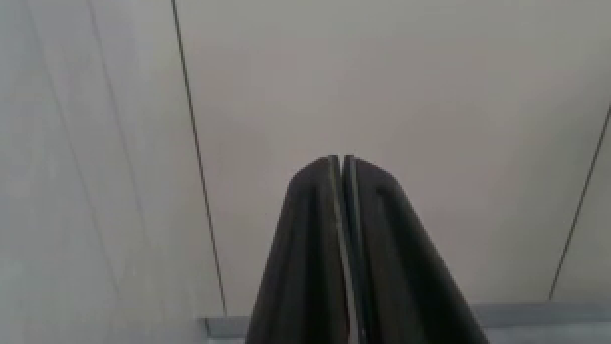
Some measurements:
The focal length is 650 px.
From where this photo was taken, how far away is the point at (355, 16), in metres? 0.579 metres
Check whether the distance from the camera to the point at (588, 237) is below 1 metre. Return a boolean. True
